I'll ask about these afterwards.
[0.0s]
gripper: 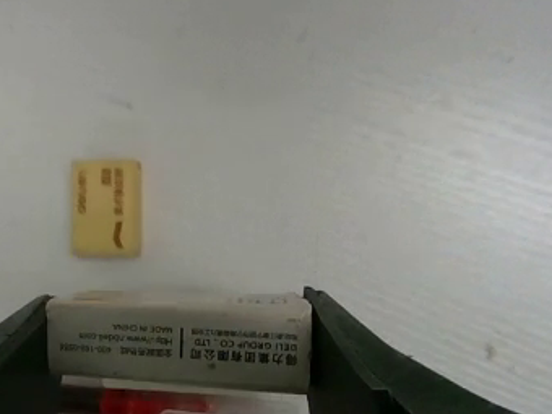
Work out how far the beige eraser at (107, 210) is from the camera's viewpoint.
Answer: 20.6 centimetres
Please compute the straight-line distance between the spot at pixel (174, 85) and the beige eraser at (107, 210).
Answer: 4.9 centimetres
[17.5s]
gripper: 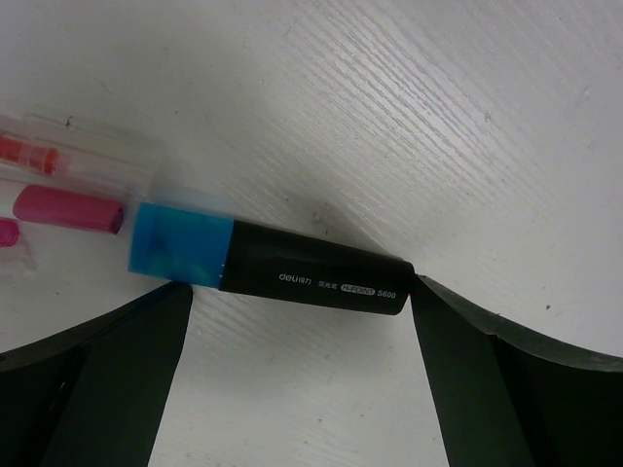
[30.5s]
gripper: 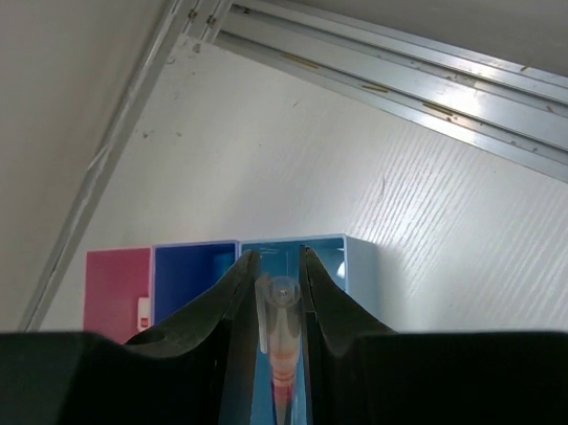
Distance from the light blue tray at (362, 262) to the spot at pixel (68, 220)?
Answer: 35.7 centimetres
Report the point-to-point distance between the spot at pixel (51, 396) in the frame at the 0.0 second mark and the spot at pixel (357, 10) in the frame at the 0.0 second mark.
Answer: 15.6 centimetres
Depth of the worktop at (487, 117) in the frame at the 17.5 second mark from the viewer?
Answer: 14.3 centimetres
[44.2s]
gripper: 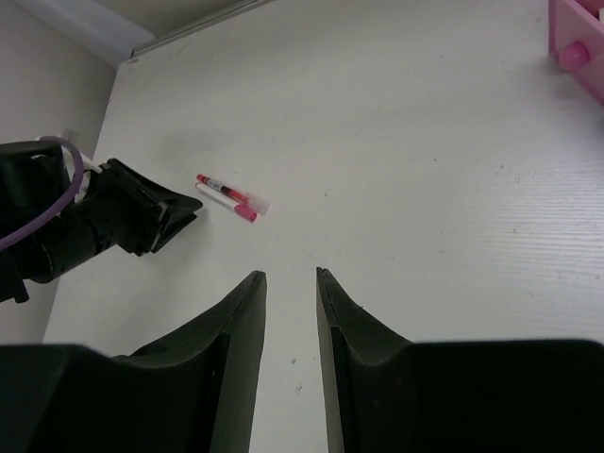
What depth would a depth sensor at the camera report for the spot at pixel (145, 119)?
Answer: 65.3 centimetres
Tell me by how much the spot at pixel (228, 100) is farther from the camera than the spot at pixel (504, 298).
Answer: 24.6 centimetres
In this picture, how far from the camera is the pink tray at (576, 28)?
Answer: 26.4 centimetres
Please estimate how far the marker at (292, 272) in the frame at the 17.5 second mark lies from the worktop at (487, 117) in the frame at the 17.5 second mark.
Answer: 9.3 centimetres
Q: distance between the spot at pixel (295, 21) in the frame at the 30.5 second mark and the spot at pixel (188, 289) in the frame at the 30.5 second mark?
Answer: 25.1 centimetres
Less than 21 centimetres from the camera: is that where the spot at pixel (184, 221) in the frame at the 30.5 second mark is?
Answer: no
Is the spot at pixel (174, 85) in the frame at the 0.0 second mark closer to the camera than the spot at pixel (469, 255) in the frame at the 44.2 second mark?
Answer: yes
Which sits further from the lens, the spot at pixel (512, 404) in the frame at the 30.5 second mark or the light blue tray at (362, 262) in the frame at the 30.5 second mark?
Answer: the light blue tray at (362, 262) in the frame at the 30.5 second mark
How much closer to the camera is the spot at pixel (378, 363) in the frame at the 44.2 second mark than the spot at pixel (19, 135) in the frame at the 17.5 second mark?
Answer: 8.3 centimetres
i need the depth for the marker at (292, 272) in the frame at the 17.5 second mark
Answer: 13.9 centimetres
